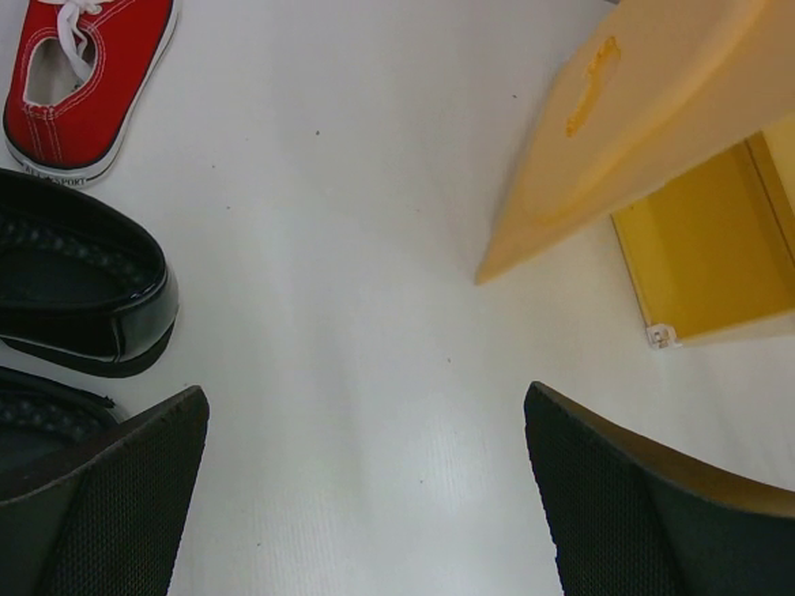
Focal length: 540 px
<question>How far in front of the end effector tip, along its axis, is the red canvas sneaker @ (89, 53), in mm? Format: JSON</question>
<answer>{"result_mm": 269}</answer>
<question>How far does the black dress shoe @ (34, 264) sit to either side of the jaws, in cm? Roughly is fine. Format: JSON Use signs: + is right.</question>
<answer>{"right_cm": -19}</answer>
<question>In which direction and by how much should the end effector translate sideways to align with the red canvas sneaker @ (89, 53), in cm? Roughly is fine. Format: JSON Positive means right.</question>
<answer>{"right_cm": -17}</answer>
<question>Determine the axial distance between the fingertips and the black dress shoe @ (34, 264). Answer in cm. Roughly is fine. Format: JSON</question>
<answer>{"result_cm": 14}</answer>
